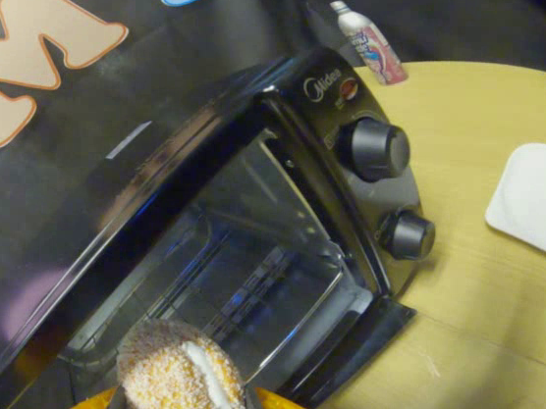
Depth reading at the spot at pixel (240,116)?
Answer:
11.9 cm
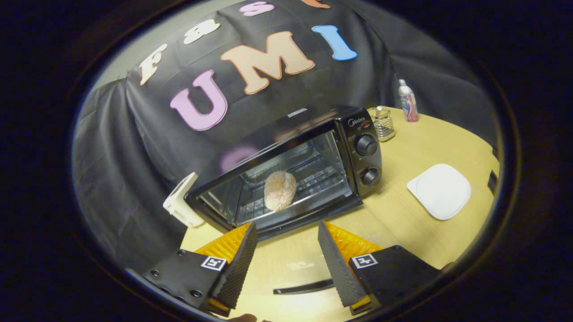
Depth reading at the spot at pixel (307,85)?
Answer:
59.2 cm
